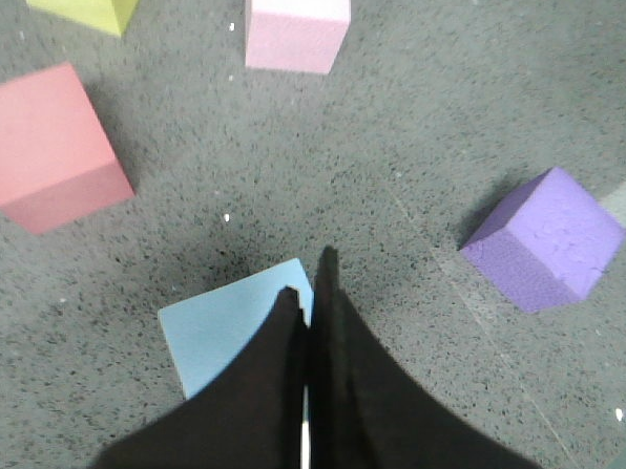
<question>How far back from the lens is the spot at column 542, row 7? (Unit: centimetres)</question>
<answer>Its depth is about 41.7 cm.</answer>
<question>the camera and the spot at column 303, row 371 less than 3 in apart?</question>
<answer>no</answer>
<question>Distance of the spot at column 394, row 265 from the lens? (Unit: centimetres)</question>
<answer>Looks like 34.0 cm.</answer>
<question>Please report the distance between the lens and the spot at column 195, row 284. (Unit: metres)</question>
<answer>About 0.315 m from the camera.</answer>
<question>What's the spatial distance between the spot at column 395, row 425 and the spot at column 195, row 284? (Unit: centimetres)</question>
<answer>Roughly 26.1 cm in a straight line.</answer>
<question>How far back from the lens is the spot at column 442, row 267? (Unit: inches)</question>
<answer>The depth is 13.6 in.</answer>
